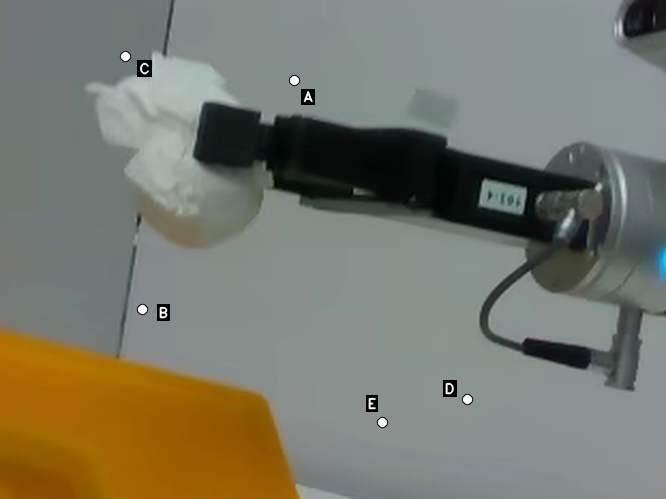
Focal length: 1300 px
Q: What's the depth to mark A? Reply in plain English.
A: About 90.2 centimeters.
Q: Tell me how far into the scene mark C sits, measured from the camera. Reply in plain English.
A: Roughly 86.9 centimeters from the viewpoint.
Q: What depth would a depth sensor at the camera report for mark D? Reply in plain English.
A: Estimated at 87.7 centimeters.
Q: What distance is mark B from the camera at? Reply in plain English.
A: It's about 93.6 centimeters away.
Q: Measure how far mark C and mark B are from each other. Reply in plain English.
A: I get 18.7 centimeters.
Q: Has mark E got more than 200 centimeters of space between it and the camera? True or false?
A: false
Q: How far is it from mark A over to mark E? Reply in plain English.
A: About 24.2 centimeters apart.
